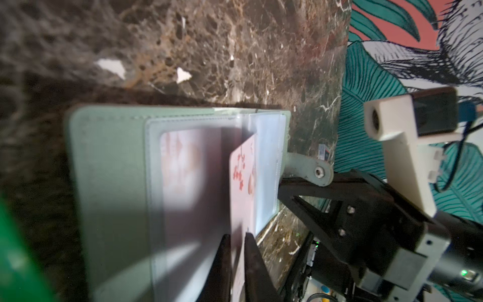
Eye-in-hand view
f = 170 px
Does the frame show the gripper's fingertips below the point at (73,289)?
no
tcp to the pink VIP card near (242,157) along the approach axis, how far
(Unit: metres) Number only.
0.029
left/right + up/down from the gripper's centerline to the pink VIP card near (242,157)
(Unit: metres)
0.005 to the right, 0.034 up
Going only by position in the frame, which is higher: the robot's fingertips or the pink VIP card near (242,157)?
the pink VIP card near (242,157)
